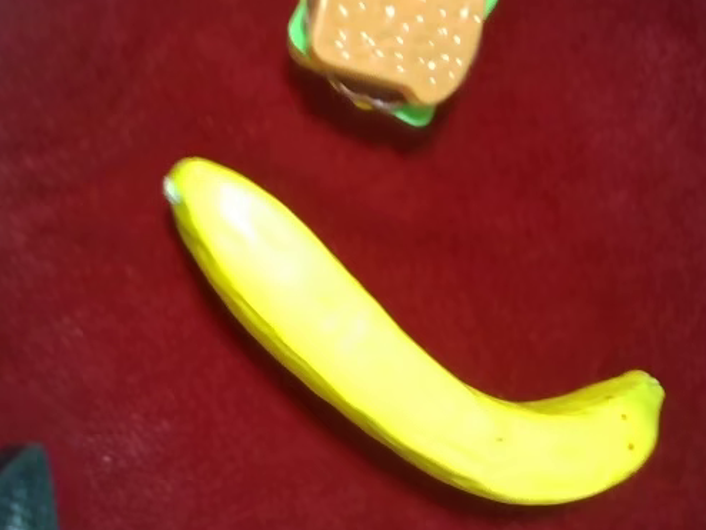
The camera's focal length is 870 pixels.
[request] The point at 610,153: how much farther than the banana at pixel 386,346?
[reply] 0.062 m.
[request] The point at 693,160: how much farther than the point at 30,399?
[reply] 0.071 m.
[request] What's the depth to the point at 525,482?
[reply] Roughly 0.273 m from the viewpoint.
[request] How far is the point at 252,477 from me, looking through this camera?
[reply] The point at 252,477 sits about 0.282 m away.
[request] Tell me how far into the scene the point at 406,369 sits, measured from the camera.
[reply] It's 0.259 m away.
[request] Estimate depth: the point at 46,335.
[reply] About 0.260 m from the camera.
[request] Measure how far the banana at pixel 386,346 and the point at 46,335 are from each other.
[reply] That's roughly 0.101 m.
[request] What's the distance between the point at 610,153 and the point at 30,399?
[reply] Looks like 0.214 m.
